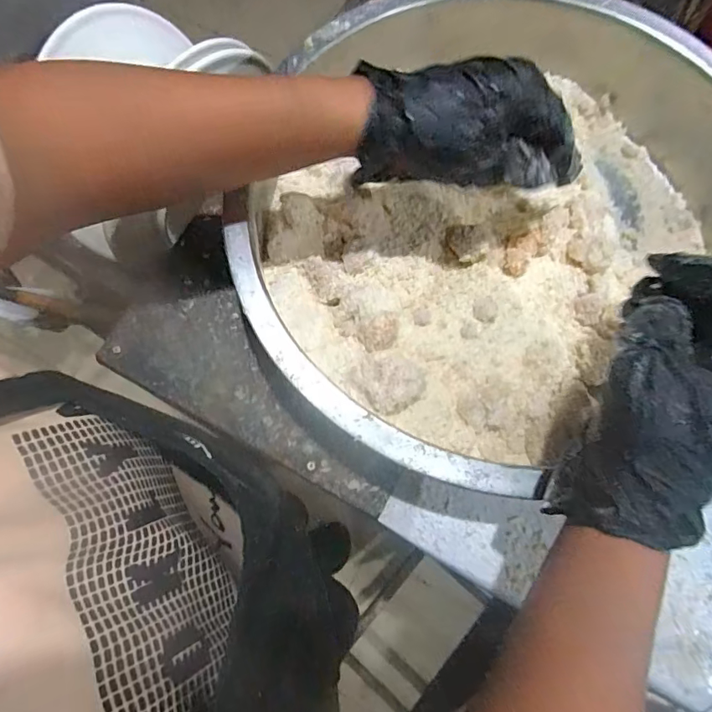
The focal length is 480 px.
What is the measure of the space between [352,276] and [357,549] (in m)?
0.96

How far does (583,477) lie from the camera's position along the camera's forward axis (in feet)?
0.74

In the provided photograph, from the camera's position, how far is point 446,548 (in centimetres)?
33.4

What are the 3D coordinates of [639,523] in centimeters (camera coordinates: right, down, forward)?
(11.5, 6.9, 20.6)

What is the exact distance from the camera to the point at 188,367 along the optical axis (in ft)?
1.18

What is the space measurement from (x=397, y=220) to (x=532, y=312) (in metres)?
0.12

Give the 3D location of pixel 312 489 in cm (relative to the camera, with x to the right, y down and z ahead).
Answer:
(-11.8, 34.0, 120.1)

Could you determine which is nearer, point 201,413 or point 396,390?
point 396,390

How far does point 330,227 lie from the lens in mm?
363

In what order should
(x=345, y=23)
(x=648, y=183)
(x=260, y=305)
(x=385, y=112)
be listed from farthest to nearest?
(x=648, y=183), (x=345, y=23), (x=260, y=305), (x=385, y=112)

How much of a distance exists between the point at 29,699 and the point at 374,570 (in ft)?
3.59

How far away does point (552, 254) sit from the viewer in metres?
0.38

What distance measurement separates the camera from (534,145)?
295mm

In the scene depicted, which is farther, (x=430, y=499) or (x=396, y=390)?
(x=430, y=499)

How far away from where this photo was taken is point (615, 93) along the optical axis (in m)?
0.43

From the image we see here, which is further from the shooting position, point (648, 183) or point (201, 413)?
point (648, 183)

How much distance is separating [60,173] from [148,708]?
0.849ft

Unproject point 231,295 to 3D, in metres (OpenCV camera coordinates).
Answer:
(-0.101, -0.048, 0.377)

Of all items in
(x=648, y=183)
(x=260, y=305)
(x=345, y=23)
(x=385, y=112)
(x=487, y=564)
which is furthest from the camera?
(x=648, y=183)

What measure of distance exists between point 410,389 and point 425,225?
136 millimetres

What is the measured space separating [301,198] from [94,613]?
299 mm

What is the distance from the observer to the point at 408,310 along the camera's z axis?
343mm

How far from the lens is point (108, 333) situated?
0.36 metres
